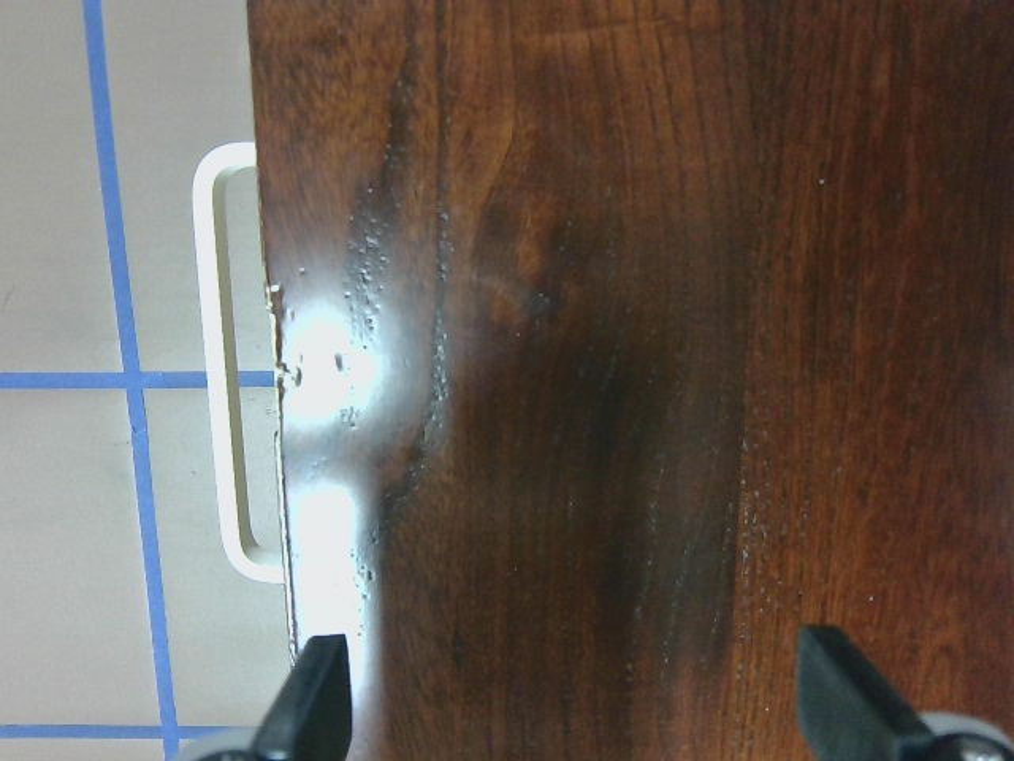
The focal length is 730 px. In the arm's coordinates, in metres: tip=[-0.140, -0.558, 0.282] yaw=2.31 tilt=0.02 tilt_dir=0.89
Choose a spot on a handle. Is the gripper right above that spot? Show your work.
Handle: pixel (259, 563)
Going straight down, the gripper lands at: (550, 526)
Offset right in the picture ≈ -0.113 m
Offset up in the picture ≈ -0.029 m
Picture right, in the arm's axes = (cos(yaw), sin(yaw)) = (cos(2.31), sin(2.31)) = (-0.674, 0.739)
Picture up, in the arm's axes = (-sin(yaw), cos(yaw)) = (-0.739, -0.674)
Move = offset right × picture right + offset up × picture up = -0.113 × (-0.674, 0.739) + (-0.029) × (-0.739, -0.674) = (0.098, -0.064) m
Target = tip + move = (-0.140, -0.558) + (0.098, -0.064) = (-0.042, -0.622) m
Distance to move = √(0.098² + (-0.064)²) = 0.117 m
Lined up (within 0.02 m)? 0.117 ≥ 0.02, so no
